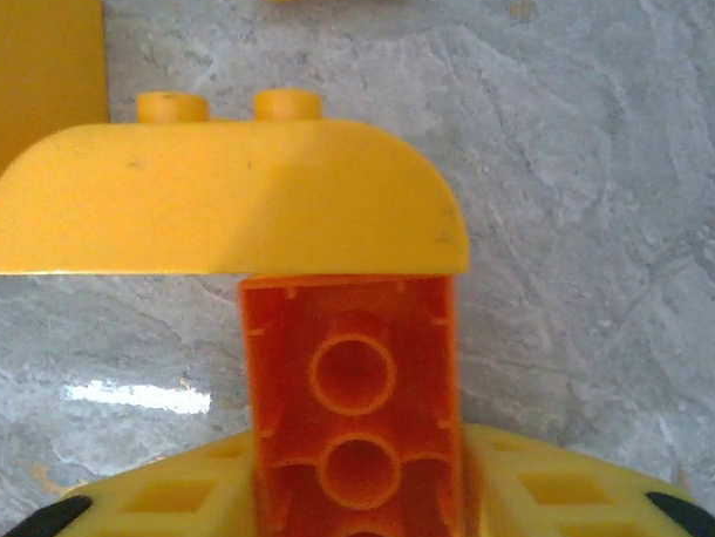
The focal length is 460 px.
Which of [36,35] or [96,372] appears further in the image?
[96,372]

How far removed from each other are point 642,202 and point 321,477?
0.076m

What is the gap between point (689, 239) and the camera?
0.282 feet

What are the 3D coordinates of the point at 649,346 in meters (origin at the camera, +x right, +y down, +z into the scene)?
(0.058, 0.015, 0.089)

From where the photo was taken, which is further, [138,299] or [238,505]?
[138,299]

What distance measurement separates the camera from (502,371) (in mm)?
90

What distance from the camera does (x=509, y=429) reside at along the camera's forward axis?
9.2 centimetres

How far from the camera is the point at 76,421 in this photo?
9.5cm

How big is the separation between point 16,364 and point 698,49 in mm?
145

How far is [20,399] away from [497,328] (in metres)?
0.099

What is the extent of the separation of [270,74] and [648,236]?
0.078 metres

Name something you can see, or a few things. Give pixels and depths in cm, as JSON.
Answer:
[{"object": "long red-orange lego", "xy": [351, 391], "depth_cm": 7.3}, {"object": "yellow lego", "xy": [43, 74], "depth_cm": 7.0}]

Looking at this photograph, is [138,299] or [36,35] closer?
[36,35]

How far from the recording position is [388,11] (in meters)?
0.083

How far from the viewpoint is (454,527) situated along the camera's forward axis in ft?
0.242

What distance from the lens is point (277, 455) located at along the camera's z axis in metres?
0.073

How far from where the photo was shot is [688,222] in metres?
0.085

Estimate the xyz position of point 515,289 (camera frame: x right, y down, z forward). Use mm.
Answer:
(31, 4, 88)
